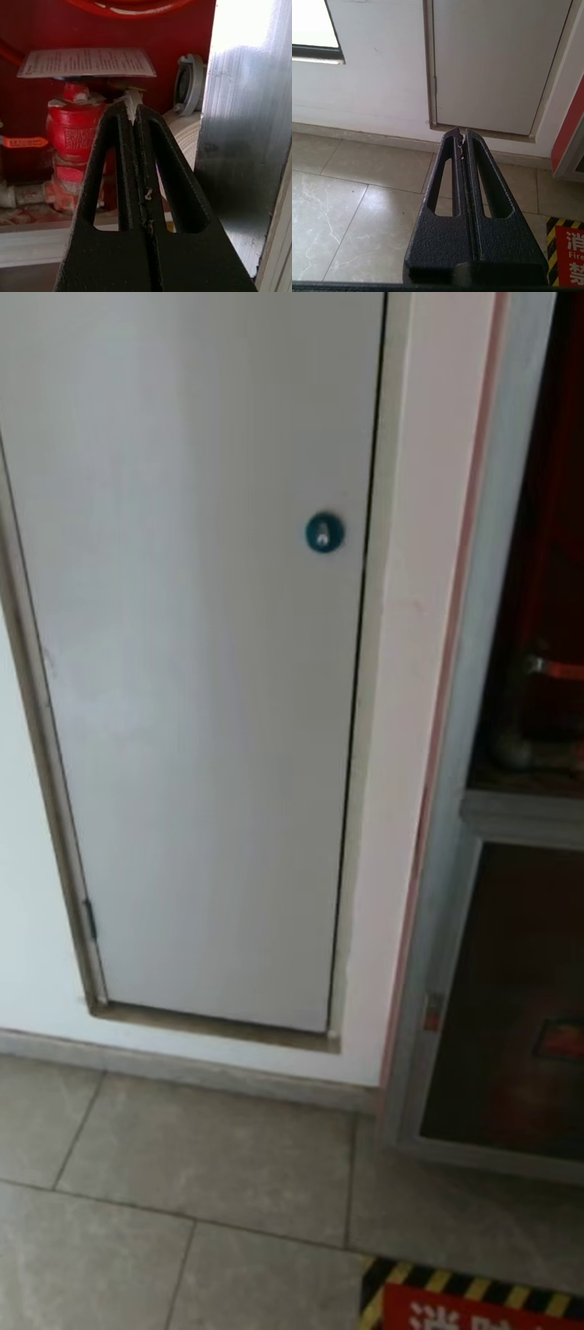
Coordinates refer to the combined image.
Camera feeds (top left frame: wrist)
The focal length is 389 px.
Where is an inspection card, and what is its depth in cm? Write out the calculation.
Position in the image: (86, 63)
Edge pixels: (20, 65), (150, 61)
Size in pixels = sqrt((150 - 20)**2 + (65 - 61)**2) = 130 px
Actual size ~ 19.8 cm
Distance from the camera = focal length * actual size / size in pixels = 389 * 19.8 / 130 = 59.2 cm
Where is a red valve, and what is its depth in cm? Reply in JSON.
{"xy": [73, 126], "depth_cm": 62.6}
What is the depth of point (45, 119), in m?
0.72
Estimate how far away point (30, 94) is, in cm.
69.5
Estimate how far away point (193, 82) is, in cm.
61.9
